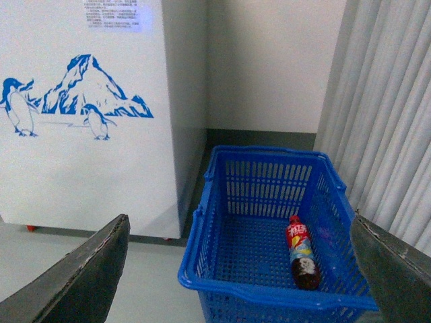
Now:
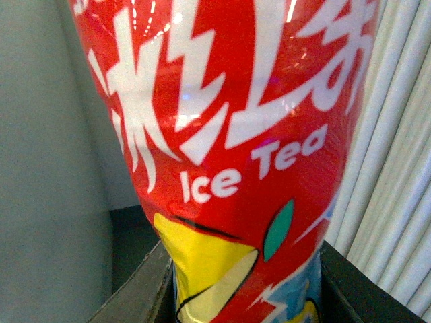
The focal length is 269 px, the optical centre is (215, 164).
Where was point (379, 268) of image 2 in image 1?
out of view
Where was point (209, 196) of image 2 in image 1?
out of view
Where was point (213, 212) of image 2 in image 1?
out of view
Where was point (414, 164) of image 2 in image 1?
out of view
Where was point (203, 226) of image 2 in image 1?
moved
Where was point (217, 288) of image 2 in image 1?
out of view
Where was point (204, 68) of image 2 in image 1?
out of view
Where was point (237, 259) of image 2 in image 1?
out of view
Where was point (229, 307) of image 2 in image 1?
out of view
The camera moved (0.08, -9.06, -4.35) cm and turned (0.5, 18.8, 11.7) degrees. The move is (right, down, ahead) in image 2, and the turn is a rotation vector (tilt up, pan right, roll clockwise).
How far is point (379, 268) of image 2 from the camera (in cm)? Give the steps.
In image 1: out of view, so can't triangulate
Depth: about 39.8 cm
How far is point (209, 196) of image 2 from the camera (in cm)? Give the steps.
In image 1: out of view, so can't triangulate
Depth: about 6.0 cm
